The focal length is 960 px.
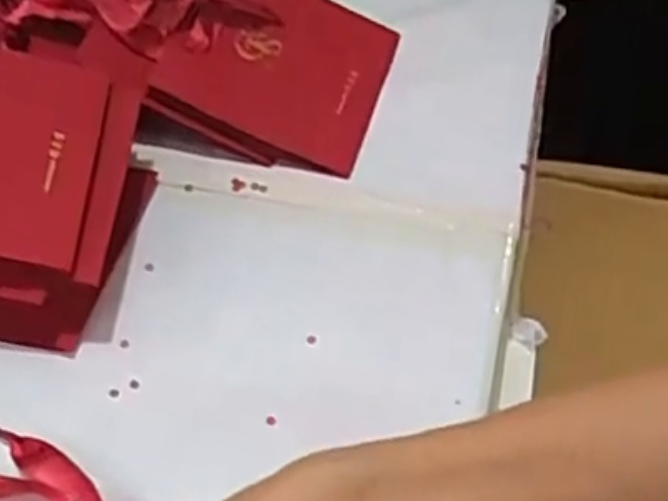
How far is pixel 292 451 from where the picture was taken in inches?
20.03

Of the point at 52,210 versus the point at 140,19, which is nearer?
the point at 52,210

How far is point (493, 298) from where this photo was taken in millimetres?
552

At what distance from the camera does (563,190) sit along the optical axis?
0.899 m

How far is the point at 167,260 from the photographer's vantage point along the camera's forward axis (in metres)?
0.572

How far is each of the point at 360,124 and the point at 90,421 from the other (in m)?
0.261

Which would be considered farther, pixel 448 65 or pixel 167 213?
pixel 448 65

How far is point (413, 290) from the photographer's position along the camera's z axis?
55.9 cm

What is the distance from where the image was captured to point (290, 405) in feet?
1.700

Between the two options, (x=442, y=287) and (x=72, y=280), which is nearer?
(x=72, y=280)

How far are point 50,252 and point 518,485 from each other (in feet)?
0.862

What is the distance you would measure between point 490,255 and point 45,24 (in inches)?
12.18

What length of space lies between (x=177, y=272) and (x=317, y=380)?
0.111m

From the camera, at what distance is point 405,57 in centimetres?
68.2

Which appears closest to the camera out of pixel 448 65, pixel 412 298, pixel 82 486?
pixel 82 486

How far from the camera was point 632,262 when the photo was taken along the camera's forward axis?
903 mm

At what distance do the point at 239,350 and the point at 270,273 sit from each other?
54mm

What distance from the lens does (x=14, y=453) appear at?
0.487 metres

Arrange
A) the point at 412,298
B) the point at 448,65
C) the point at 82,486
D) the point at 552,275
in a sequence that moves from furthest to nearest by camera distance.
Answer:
the point at 552,275
the point at 448,65
the point at 412,298
the point at 82,486

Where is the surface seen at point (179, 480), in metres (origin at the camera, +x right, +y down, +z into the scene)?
(-0.082, 0.122, 0.497)

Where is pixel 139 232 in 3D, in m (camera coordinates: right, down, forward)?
(-0.120, -0.011, 0.585)

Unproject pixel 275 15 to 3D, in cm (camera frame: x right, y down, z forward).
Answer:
(-4.0, -15.8, 65.5)

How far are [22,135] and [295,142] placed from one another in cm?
17.3
